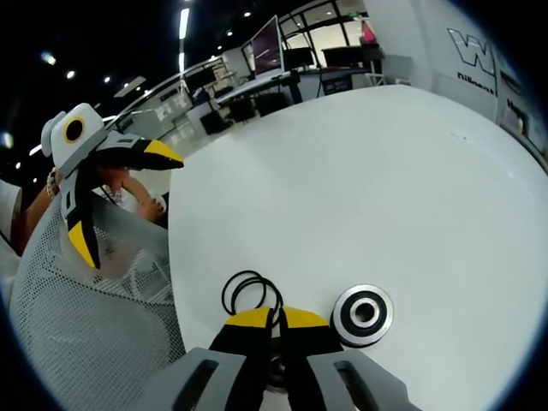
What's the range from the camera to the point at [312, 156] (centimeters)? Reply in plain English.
The range from the camera to the point at [312, 156] is 26.3cm.
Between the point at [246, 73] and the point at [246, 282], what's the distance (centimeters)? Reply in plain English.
The segment joining the point at [246, 73] and the point at [246, 282] has a length of 509.7cm.
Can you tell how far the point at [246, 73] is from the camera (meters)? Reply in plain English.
Relative to the camera, the point at [246, 73] sits at a depth of 3.518m.
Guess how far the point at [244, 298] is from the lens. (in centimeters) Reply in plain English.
Seen from the camera, the point at [244, 298] lies at a depth of 14.4cm.
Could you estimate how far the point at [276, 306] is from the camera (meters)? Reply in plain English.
From the lens, the point at [276, 306] is about 0.131m away.
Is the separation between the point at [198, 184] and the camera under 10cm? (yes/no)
no
